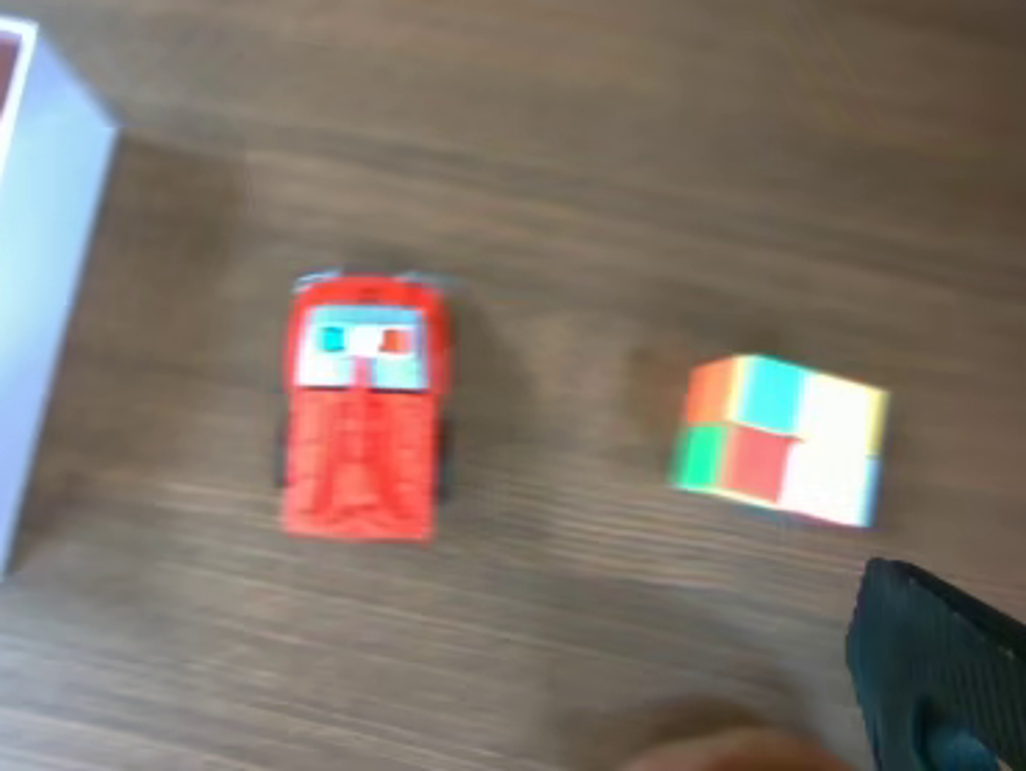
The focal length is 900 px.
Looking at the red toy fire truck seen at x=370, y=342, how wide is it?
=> Approximately 5.0 cm
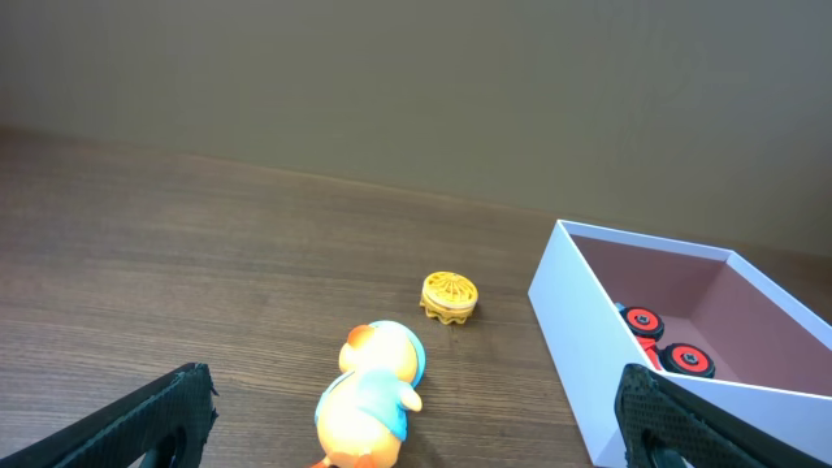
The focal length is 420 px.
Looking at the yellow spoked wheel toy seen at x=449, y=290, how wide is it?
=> Approximately 4.8 cm
